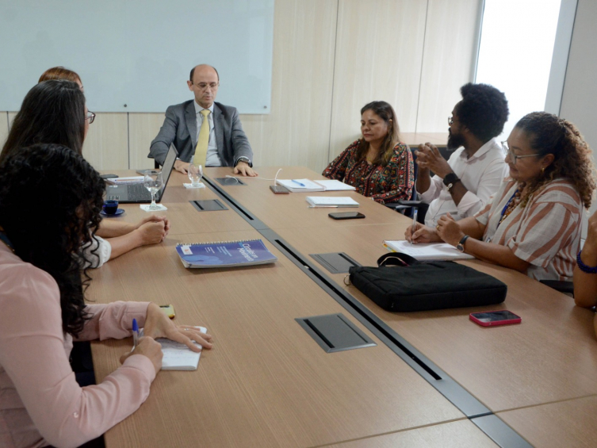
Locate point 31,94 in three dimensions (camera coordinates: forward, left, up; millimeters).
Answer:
(1919, 909, 440)

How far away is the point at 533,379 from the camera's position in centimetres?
129

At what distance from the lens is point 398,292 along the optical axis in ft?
5.24

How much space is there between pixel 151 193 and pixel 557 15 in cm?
400

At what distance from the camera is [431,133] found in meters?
5.96

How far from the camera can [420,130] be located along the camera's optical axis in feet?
19.6

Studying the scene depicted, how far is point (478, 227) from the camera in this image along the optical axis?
2520 millimetres

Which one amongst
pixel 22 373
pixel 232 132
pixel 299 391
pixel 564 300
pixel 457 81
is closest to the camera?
pixel 22 373

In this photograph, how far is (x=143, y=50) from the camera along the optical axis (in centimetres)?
482

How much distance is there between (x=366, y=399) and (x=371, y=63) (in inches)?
191

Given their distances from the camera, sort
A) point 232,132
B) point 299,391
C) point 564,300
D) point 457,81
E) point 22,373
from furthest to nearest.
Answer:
point 457,81 > point 232,132 > point 564,300 > point 299,391 > point 22,373

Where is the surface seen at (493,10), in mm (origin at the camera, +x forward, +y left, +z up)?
(5693, -1985, 2171)

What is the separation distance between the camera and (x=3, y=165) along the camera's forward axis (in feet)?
3.56

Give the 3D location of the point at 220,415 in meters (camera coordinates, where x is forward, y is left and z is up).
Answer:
(1.10, 0.15, -0.38)

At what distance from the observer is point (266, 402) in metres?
1.15

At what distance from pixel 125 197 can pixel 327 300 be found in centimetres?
158

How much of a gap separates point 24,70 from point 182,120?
1490 mm

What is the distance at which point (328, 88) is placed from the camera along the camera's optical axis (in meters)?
5.51

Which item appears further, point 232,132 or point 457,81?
point 457,81

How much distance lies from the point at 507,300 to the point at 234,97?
13.0 feet

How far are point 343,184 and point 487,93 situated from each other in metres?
0.97

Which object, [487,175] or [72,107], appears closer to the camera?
[72,107]

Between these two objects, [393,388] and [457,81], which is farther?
[457,81]
